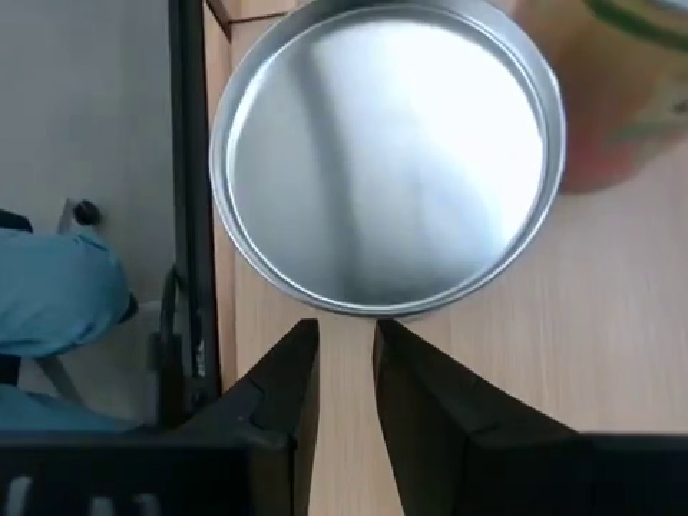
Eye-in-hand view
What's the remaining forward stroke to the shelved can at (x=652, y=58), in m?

Around 0.006 m.

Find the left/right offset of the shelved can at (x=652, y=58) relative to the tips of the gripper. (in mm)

Right by 60 mm.

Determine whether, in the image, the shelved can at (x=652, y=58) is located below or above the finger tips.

Above.

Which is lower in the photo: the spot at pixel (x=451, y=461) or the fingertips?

The spot at pixel (x=451, y=461).

